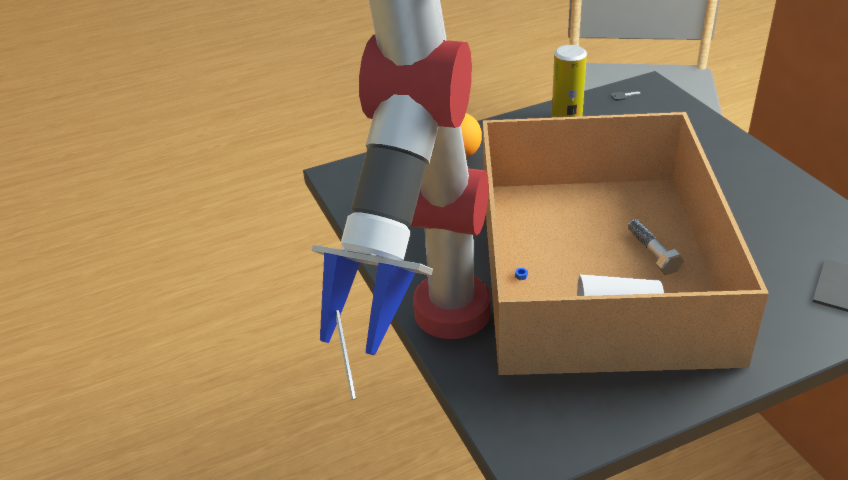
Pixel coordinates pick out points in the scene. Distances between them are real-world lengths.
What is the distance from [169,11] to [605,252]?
11.876ft

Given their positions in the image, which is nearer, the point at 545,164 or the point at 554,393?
the point at 554,393

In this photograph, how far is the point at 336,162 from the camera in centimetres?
143.1

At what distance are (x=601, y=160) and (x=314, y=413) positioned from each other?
1182mm

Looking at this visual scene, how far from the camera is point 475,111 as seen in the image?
131.66 inches

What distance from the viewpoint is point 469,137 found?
1.37 meters

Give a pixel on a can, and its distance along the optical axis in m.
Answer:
(568, 81), 1.417 m

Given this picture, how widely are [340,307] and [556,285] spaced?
47.1cm

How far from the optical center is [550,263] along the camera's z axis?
119.4 cm

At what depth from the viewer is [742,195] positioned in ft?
4.26

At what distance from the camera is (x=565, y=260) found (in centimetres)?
119.7

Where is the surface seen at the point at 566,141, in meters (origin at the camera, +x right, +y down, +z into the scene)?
(0.215, -0.149, 1.294)

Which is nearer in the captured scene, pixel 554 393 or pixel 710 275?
pixel 554 393

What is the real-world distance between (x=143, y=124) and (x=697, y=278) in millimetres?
2742

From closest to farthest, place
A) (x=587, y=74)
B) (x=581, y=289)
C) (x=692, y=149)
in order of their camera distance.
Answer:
1. (x=581, y=289)
2. (x=692, y=149)
3. (x=587, y=74)

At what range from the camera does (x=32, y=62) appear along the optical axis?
3902 millimetres

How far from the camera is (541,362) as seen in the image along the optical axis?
1.03 m

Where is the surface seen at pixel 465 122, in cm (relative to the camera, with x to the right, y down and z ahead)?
(6.7, -18.9, 137.5)
